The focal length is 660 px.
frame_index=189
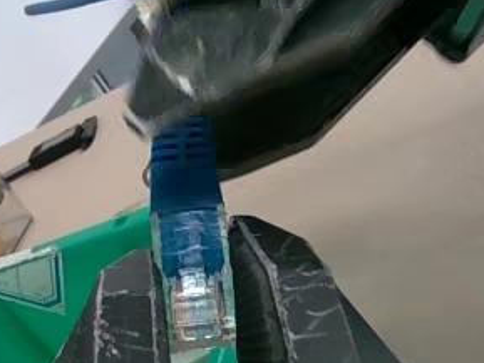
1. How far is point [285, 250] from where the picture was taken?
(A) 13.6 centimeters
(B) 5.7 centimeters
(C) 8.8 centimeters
(C) 8.8 centimeters
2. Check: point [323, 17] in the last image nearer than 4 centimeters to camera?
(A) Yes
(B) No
(B) No
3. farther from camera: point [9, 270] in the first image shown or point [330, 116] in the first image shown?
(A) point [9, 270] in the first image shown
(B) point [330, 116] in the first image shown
(A) point [9, 270] in the first image shown
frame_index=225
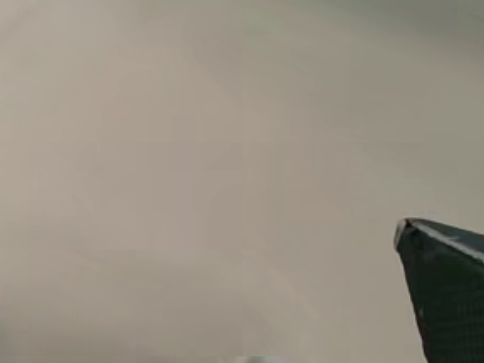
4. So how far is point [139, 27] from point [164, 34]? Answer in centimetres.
1.0 centimeters
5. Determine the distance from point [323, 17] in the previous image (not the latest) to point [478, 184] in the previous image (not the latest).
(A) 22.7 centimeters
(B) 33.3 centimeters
(A) 22.7 centimeters
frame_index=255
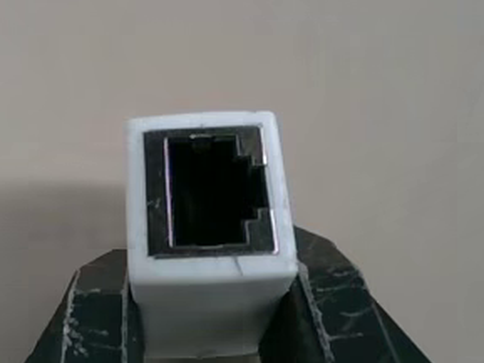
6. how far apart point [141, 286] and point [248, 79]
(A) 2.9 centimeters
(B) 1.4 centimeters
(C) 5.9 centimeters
(C) 5.9 centimeters
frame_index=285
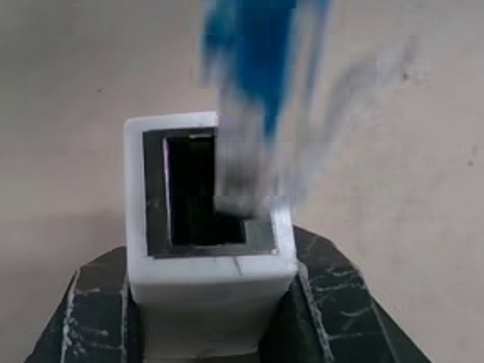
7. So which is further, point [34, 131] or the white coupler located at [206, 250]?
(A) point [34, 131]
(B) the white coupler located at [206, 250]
(A) point [34, 131]
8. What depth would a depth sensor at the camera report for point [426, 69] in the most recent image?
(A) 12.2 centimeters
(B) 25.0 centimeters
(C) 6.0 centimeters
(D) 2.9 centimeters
(A) 12.2 centimeters
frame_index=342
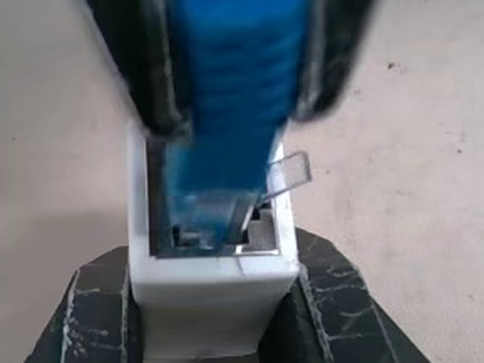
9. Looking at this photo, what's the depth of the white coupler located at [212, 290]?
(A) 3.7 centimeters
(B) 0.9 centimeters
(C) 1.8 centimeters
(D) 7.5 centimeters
(D) 7.5 centimeters
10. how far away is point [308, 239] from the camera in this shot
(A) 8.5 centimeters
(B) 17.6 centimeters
(A) 8.5 centimeters
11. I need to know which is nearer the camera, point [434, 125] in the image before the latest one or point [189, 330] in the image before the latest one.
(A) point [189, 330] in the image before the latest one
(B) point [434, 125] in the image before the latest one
(A) point [189, 330] in the image before the latest one
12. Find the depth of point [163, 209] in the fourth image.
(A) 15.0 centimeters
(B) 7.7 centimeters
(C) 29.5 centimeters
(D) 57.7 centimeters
(B) 7.7 centimeters
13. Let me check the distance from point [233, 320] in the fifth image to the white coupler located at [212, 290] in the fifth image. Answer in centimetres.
1.0 centimeters
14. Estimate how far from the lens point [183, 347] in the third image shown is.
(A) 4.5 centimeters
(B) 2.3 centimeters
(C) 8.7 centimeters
(C) 8.7 centimeters
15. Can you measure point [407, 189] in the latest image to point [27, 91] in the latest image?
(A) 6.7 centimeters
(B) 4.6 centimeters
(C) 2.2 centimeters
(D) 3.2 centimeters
(A) 6.7 centimeters
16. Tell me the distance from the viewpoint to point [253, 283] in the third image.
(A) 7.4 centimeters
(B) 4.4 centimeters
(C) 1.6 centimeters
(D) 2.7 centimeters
(A) 7.4 centimeters
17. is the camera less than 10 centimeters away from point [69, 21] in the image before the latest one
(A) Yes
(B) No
(B) No
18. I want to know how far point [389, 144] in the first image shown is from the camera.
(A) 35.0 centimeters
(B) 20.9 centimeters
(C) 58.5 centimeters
(A) 35.0 centimeters
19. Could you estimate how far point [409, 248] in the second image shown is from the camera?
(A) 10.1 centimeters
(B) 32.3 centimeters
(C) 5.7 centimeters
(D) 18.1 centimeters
(A) 10.1 centimeters
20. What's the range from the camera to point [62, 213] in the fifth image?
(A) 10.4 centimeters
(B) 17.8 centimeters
(A) 10.4 centimeters
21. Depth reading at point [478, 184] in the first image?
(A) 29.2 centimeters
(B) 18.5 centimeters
(A) 29.2 centimeters
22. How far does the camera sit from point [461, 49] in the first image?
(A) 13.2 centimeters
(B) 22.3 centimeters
(A) 13.2 centimeters
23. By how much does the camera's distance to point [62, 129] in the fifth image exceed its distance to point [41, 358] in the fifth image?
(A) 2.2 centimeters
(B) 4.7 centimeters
(B) 4.7 centimeters
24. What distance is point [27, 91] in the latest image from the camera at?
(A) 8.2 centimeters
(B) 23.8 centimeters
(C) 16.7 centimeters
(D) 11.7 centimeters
(D) 11.7 centimeters
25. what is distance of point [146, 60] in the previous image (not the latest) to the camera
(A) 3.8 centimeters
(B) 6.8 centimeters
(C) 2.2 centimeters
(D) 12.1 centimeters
(D) 12.1 centimeters
